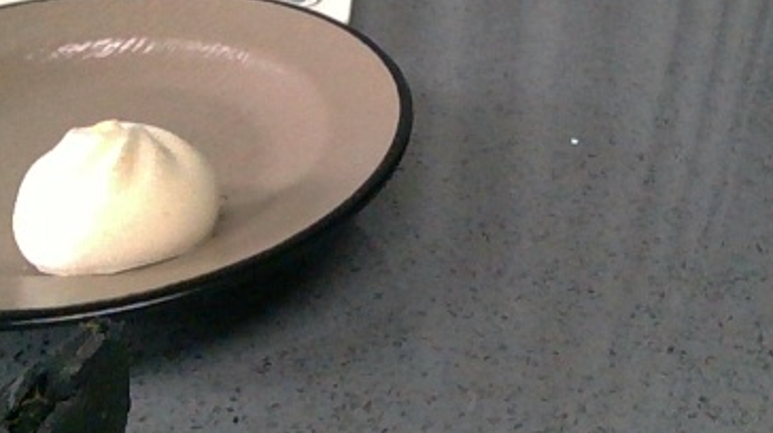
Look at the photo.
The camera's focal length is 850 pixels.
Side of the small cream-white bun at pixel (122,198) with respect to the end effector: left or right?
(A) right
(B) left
(B) left
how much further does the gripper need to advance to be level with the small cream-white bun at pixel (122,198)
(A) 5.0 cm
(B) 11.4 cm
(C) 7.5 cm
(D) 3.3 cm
(B) 11.4 cm
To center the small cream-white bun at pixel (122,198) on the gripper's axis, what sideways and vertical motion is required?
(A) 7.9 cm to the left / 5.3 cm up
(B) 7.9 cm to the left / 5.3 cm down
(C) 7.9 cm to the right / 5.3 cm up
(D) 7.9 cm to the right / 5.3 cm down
(B) 7.9 cm to the left / 5.3 cm down
